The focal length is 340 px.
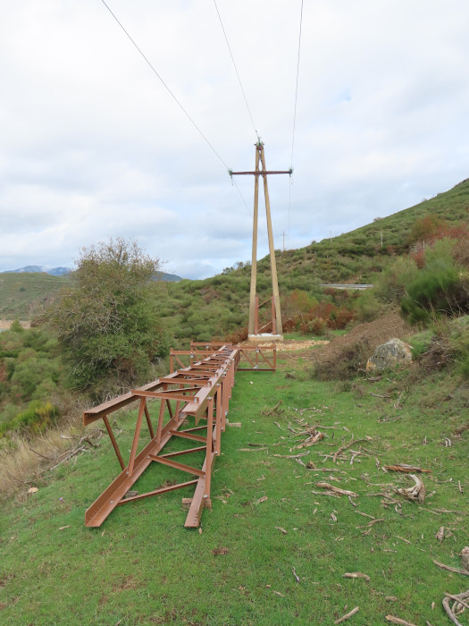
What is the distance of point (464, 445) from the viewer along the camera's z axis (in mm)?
4871

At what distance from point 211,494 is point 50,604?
1.99 meters

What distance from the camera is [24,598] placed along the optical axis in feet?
9.78

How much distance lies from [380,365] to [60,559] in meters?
7.77

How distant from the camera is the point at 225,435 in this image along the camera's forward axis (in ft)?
21.0

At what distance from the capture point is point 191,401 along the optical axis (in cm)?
433

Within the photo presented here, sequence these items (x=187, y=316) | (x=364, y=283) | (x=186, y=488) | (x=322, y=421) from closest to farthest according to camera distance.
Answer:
(x=186, y=488)
(x=322, y=421)
(x=187, y=316)
(x=364, y=283)

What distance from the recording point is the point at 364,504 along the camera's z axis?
13.2 feet

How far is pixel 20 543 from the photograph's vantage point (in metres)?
3.86

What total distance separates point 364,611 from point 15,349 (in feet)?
94.9

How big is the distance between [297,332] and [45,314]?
521 inches

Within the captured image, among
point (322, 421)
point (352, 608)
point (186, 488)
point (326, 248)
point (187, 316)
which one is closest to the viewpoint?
point (352, 608)

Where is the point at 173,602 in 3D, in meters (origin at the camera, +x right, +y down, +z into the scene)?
(-0.50, 2.37, 2.79)

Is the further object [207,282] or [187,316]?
[207,282]

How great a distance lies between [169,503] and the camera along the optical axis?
14.0 feet

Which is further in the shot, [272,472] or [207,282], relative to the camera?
[207,282]

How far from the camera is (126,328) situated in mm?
14727

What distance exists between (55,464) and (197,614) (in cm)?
489

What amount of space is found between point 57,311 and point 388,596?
14436mm

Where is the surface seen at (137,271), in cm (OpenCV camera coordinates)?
(-463, -198, 1622)

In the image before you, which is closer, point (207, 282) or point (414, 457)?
point (414, 457)

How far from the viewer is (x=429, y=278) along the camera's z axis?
997 centimetres

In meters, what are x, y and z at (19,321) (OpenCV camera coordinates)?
(-19.67, 0.78, 31.14)
